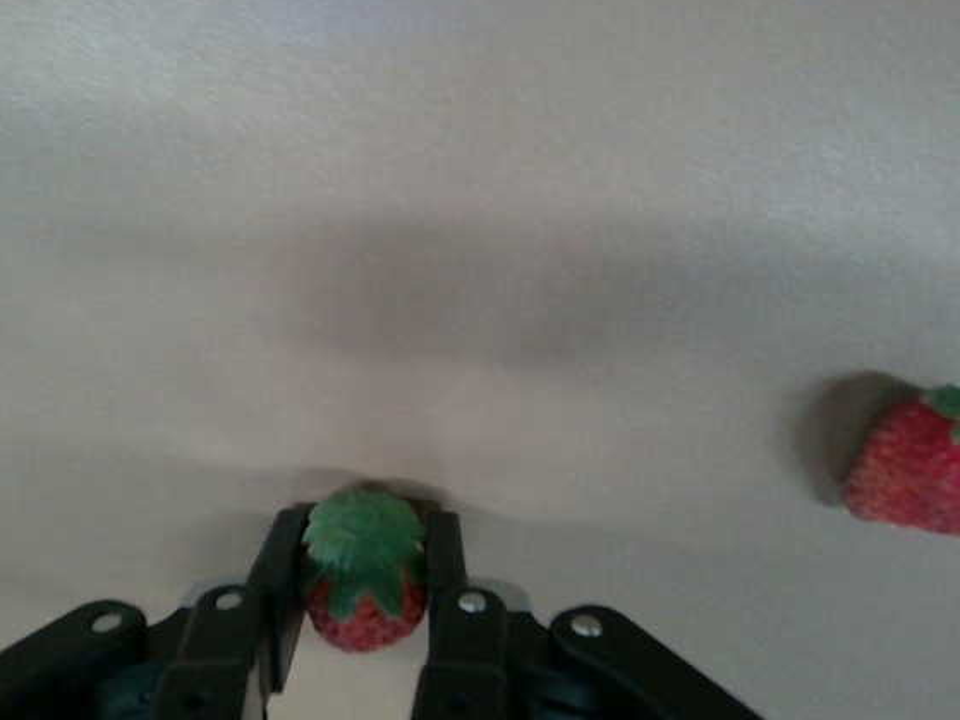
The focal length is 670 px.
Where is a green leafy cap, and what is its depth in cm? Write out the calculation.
Location: (366, 578)
Endpoints: (306, 555), (423, 555)
Span in pixels = 423 - 306 = 117 px
Real span ~ 2.4 cm
Depth = focal length * real span / span in pixels = 670 * 2.4 / 117 = 13.7 cm
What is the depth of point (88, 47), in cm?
13.6
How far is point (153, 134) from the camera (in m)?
0.139
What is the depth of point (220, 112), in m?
0.138
